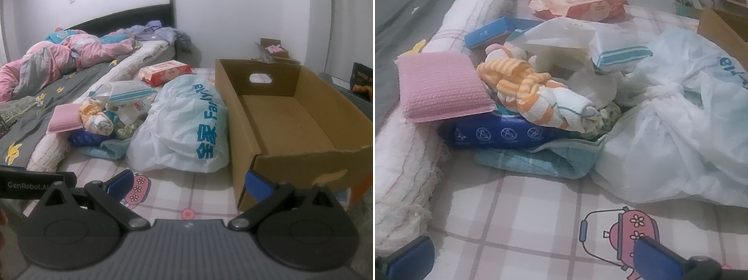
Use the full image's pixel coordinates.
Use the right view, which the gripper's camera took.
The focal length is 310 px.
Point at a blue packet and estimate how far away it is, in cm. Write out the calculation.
Pixel: (498, 132)
Edge pixels: (504, 108), (504, 148)
Size in pixels = 148 − 108 = 40 px
Actual size ≈ 4.0 cm
Depth = focal length × actual size ÷ size in pixels = 310 × 4.0 ÷ 40 = 31.0 cm
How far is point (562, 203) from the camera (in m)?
0.295
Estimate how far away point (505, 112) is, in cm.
29.1
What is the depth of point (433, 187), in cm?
27.2
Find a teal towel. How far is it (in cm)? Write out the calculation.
Pixel: (535, 163)
Edge pixels: (477, 162), (597, 158)
Size in pixels = √((597 − 477)² + (162 − 158)²) = 120 px
Actual size ≈ 12.0 cm
Depth = focal length × actual size ÷ size in pixels = 310 × 12.0 ÷ 120 = 31.0 cm
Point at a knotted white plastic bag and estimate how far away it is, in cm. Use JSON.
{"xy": [689, 128], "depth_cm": 24.7}
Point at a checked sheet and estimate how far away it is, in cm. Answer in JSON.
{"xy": [514, 228], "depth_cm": 27.4}
